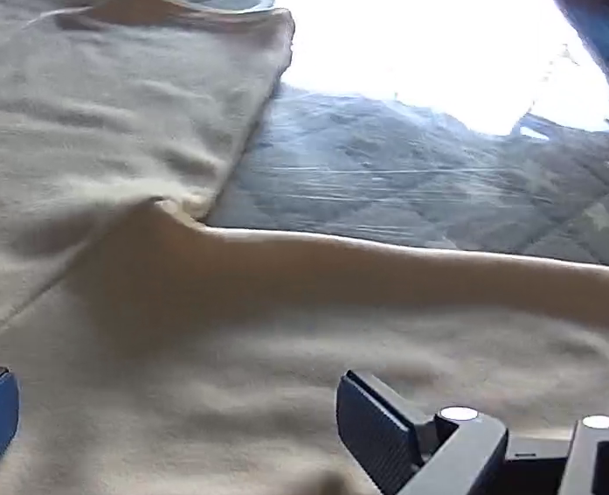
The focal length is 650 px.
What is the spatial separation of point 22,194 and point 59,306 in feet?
0.208

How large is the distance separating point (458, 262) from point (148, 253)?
0.342 ft

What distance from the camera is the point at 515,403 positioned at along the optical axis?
0.186 meters

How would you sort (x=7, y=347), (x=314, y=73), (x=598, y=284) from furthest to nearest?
(x=314, y=73)
(x=598, y=284)
(x=7, y=347)

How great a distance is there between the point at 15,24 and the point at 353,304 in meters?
0.262

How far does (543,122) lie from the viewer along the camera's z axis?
0.332 m

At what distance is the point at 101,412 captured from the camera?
0.159 m

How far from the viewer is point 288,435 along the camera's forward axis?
16.4 cm

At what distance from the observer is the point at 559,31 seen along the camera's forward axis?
456mm

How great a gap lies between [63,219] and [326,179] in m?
0.108

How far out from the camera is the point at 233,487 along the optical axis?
147 millimetres

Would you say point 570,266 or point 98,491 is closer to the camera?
point 98,491

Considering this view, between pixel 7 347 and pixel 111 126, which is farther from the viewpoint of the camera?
pixel 111 126

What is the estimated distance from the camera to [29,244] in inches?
7.75

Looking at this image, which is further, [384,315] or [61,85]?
[61,85]

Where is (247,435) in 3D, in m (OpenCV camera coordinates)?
(-0.014, 0.049, 0.162)

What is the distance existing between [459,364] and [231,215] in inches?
3.87

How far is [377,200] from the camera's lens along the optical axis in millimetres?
257

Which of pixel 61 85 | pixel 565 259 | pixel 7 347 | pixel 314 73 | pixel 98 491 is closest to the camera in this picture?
pixel 98 491

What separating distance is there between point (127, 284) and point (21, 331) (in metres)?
0.035

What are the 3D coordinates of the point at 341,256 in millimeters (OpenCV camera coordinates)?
(12, 3, 211)

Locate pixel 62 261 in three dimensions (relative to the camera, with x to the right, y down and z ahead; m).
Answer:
(-0.074, 0.005, 0.190)

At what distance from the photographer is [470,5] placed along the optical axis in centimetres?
46.5
